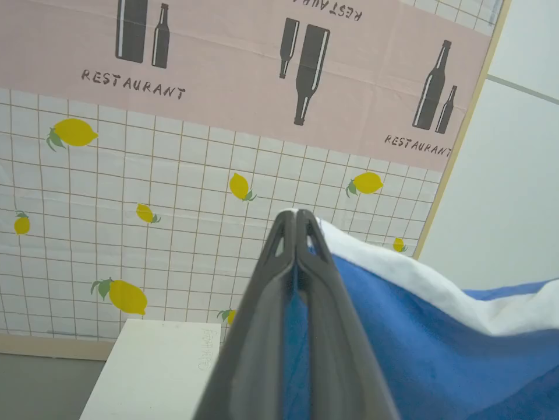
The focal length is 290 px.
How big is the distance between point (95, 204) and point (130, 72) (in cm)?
26.4

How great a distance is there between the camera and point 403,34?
0.550 m

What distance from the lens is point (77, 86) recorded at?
0.491 metres

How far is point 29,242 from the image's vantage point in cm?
57.9

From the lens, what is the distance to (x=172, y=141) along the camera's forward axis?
55.1 cm

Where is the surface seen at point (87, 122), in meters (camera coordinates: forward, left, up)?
(0.515, 0.351, 0.159)

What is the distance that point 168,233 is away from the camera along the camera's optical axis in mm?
617

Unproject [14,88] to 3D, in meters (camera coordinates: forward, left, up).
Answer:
(0.476, 0.458, 0.209)

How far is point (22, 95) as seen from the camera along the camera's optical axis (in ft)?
1.581

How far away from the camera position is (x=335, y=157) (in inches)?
24.20

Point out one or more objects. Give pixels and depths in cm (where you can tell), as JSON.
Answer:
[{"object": "garment", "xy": [437, 350]}, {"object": "wall panel", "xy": [146, 174], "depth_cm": 56.5}, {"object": "white box", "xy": [157, 367], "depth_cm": 58.7}]

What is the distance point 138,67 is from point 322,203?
44.2cm

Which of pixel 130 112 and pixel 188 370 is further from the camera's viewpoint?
pixel 188 370

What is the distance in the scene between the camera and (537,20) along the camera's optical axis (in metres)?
0.747

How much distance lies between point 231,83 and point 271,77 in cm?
7.7

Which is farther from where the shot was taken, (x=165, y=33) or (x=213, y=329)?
(x=213, y=329)

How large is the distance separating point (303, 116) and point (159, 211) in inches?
13.86

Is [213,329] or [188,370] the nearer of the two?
[188,370]
